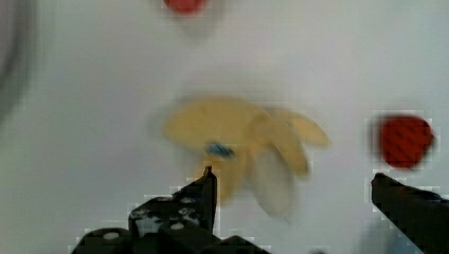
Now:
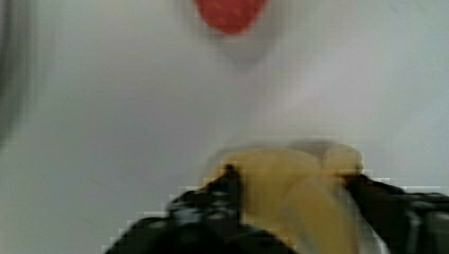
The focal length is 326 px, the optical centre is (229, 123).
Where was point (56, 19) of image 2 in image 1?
[157, 99]
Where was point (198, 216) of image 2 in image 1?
on the gripper
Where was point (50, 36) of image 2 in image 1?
[153, 110]
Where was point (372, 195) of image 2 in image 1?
on the gripper
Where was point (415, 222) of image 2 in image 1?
on the gripper
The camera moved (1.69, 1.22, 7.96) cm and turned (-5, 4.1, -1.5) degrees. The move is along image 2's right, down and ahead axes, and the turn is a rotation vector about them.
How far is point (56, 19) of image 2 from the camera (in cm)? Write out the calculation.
Match in image 1: (157, 99)
Lens distortion: small
With the camera's turn undone = (157, 99) rotated by (5, -4.1, 1.5) degrees = (132, 67)
Disparity in x = 132 - 56 = 76 px
Pixels from centre = 132 - 229 = -97 px
Depth = (focal length * move right - pixels from centre * move ahead) / disparity = (326 * 1.69 - (-97) * 7.96) / 76 = (550.94 - (-772.12)) / 76 = 1323.06 / 76 = 17.4 cm
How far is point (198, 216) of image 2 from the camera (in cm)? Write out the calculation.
Match in image 1: it moves with the camera, so can't triangulate
Depth by eye: about 11.0 cm
